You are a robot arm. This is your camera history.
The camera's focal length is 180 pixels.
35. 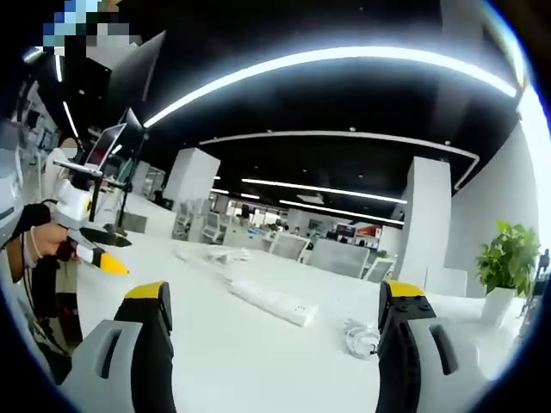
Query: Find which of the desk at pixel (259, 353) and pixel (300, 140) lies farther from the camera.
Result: pixel (300, 140)
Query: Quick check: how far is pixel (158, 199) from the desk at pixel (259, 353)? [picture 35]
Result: approximately 5.63 metres
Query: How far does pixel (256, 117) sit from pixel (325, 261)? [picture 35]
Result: approximately 2.86 metres
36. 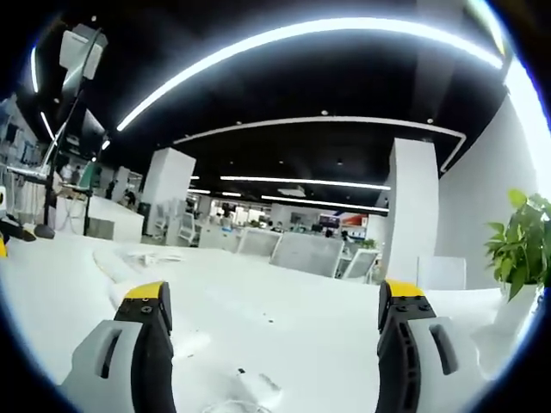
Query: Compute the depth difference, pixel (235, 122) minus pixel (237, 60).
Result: approximately 1.41 metres
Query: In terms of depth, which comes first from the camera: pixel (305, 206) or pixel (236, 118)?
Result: pixel (236, 118)
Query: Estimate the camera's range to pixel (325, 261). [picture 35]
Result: approximately 1.28 metres
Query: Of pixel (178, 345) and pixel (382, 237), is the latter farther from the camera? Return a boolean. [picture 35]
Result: true
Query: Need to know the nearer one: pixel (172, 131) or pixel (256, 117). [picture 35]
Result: pixel (256, 117)
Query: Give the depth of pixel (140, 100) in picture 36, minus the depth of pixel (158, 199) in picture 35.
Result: -2.30 metres
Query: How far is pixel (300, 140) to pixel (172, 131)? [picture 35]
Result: approximately 3.48 metres
